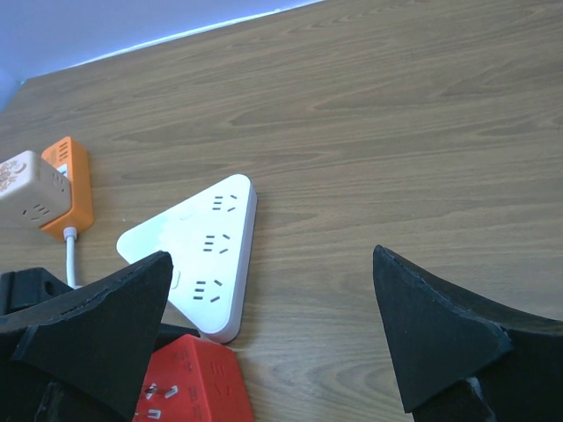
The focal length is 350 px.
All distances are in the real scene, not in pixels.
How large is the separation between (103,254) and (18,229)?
0.174 metres

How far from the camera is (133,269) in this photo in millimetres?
118

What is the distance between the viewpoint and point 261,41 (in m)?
0.512

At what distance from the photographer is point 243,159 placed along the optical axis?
390 mm

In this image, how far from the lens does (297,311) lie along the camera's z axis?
0.277m

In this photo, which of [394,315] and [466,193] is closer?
[394,315]

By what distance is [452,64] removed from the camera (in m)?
0.366

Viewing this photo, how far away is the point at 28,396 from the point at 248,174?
31.7 cm

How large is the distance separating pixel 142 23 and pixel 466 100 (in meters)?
0.563

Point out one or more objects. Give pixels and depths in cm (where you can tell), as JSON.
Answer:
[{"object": "white cable", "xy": [69, 257]}, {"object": "beige cube adapter", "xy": [31, 188], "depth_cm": 35.0}]

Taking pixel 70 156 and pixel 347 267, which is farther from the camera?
pixel 70 156

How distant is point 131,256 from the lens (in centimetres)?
30.0

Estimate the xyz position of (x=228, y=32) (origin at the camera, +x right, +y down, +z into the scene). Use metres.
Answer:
(-0.089, -0.292, 0.559)

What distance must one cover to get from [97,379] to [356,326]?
0.199 meters

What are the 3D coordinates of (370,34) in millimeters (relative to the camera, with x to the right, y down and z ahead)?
(111, -227, 438)

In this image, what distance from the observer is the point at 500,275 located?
24.4cm

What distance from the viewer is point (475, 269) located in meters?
0.251

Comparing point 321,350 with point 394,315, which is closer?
point 394,315
